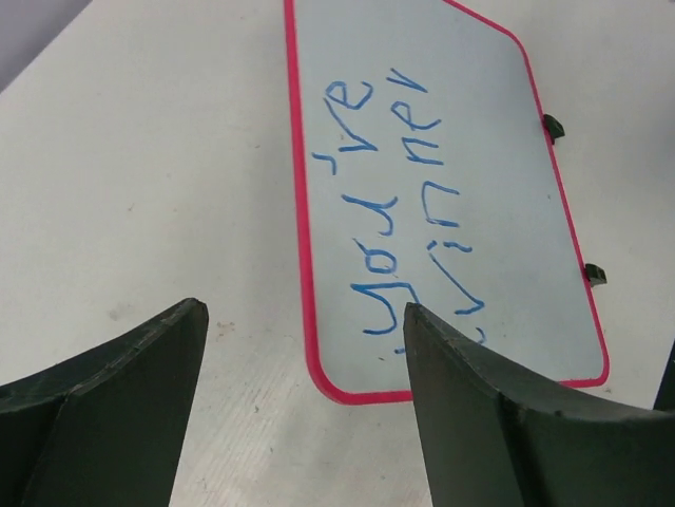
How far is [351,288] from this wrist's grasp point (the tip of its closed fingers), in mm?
110

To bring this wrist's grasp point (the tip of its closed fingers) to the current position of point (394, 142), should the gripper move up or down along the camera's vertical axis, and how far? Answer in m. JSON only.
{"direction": "up", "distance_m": 0.096}

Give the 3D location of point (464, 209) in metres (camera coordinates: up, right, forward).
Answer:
(0.032, 0.092, 0.337)

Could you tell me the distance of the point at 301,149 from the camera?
0.27 meters

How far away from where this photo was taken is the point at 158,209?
0.43 metres

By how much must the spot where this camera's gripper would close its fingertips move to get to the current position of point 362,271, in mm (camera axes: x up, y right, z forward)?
(8, 26, 117)

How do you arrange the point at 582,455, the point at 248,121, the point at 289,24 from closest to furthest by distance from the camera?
the point at 582,455 → the point at 289,24 → the point at 248,121

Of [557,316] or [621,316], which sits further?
[621,316]

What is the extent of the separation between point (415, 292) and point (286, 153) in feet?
0.78

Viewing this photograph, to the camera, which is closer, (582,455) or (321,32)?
(582,455)

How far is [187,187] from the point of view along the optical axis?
0.44 metres

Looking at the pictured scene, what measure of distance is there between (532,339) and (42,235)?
0.44 meters

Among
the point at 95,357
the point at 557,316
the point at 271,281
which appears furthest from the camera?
the point at 271,281

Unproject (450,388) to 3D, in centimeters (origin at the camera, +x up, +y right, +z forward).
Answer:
(-2.8, 2.3, 9.5)

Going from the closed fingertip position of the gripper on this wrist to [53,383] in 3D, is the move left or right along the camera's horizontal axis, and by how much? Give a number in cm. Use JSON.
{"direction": "left", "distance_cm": 3.9}

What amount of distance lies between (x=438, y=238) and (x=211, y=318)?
0.693ft

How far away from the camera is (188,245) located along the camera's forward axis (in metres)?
0.42

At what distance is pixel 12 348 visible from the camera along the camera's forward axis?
1.255 ft

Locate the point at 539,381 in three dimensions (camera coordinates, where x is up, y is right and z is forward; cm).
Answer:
(-2.3, 3.7, 8.4)

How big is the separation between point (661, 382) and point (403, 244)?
0.933 ft

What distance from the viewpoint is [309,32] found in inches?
12.10

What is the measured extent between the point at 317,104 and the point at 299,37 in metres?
0.05

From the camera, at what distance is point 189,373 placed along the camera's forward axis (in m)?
0.13

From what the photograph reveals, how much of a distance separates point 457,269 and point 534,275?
86 millimetres

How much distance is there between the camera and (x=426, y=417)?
0.388ft

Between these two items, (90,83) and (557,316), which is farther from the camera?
(90,83)

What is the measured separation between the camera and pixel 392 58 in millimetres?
348
